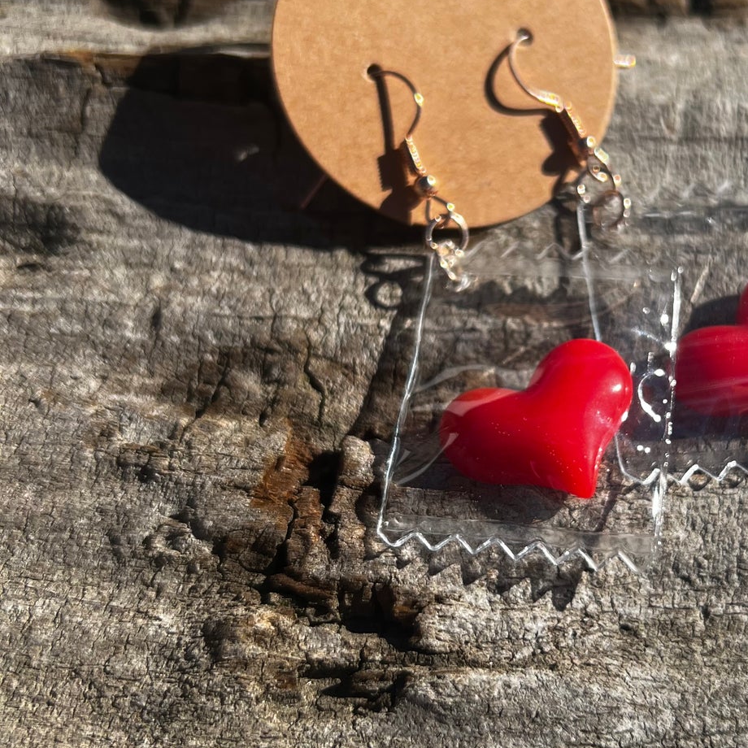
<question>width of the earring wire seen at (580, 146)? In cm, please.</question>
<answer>1 cm</answer>
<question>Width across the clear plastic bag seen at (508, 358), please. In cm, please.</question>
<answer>3 cm</answer>
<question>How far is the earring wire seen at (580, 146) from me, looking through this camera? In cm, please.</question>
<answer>18 cm</answer>
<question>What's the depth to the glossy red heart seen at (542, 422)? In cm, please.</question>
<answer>16 cm</answer>
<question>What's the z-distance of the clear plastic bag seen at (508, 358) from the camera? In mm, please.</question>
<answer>171 mm</answer>
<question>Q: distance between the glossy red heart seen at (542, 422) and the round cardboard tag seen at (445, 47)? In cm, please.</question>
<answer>4 cm</answer>
